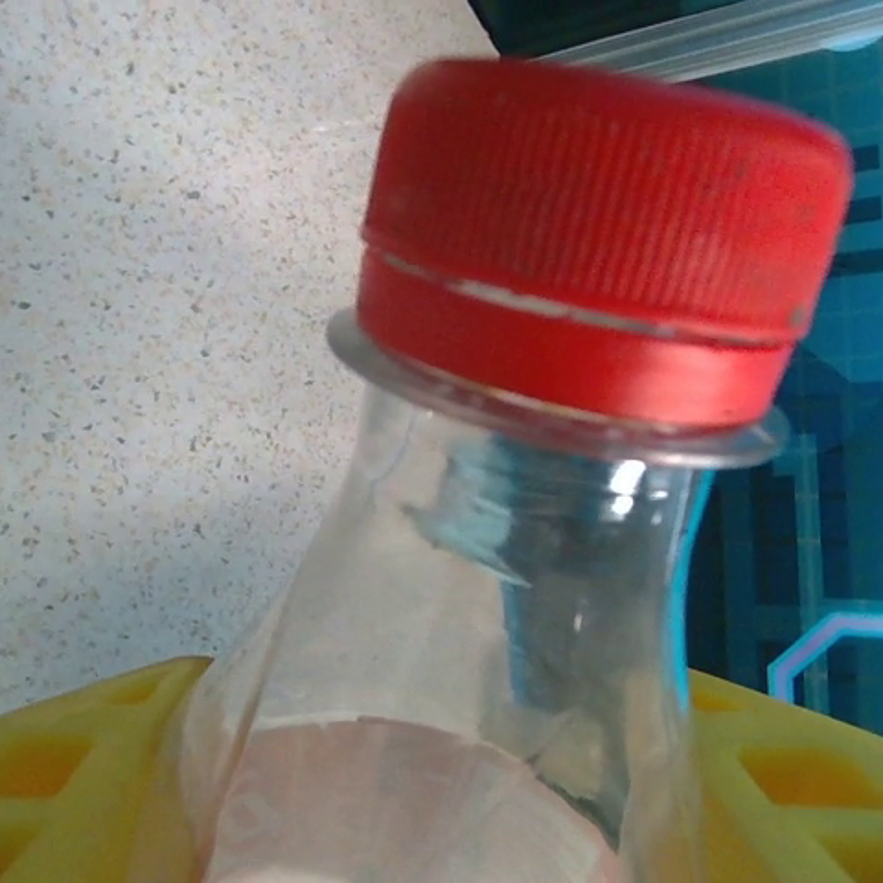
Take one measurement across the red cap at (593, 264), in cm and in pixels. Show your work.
Real span ≈ 2.6 cm
Opposite edges: (563, 405), (635, 78)
Span in pixels = √((635 - 563)² + (405 - 78)²) = 335 px
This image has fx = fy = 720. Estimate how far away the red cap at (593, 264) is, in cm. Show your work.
Distance from the camera = focal length × real span / span in pixels = 720 × 2.6 / 335 = 5.6 cm
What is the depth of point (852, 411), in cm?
57.5
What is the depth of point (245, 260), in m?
0.304
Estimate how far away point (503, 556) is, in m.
0.068
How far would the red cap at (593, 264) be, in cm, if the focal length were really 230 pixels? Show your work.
Distance from the camera = focal length × real span / span in pixels = 230 × 2.6 / 335 = 1.8 cm
